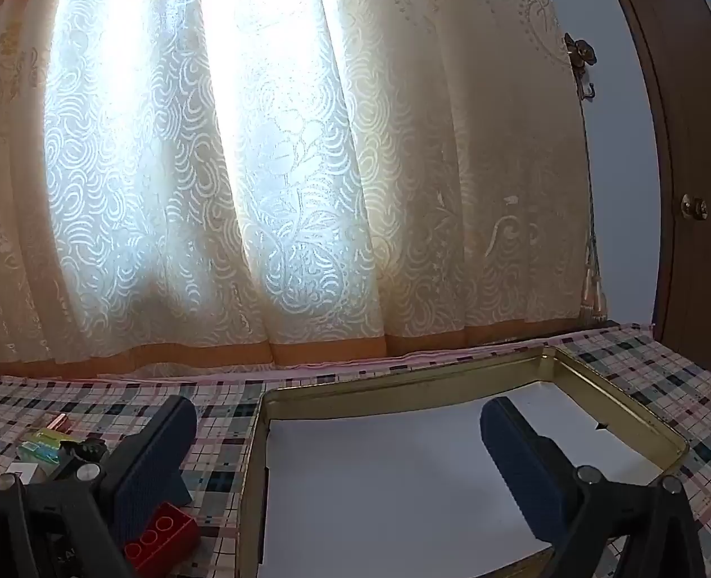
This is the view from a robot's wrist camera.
How far is the tin at (x=390, y=382) from me, looking through this camera?
=> about 312 mm
How far is the surface at (x=422, y=90) from me, looking through this camera?
=> about 346 mm
How far is the surface at (x=78, y=408) from me, looking through this camera?
=> about 315 mm
